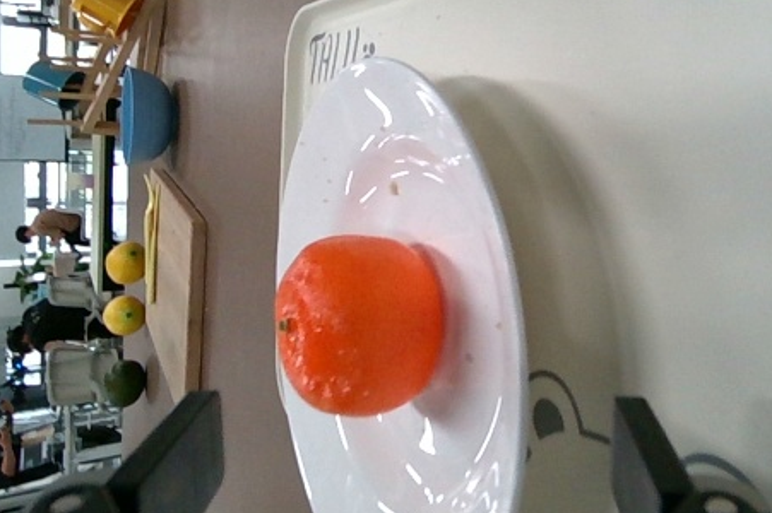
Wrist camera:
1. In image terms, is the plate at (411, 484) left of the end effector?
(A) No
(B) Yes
B
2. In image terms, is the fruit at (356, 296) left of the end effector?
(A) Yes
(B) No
A
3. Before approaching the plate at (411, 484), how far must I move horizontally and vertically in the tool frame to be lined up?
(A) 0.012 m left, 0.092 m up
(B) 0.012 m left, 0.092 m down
B
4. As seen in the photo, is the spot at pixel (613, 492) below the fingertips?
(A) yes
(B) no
A
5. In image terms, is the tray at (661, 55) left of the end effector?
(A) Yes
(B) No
B
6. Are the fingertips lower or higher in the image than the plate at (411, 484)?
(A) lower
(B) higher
B
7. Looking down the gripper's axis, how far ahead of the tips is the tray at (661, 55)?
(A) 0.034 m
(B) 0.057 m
A
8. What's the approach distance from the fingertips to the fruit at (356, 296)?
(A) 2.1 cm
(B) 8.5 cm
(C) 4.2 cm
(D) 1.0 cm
B
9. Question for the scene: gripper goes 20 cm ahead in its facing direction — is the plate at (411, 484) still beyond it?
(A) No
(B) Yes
A
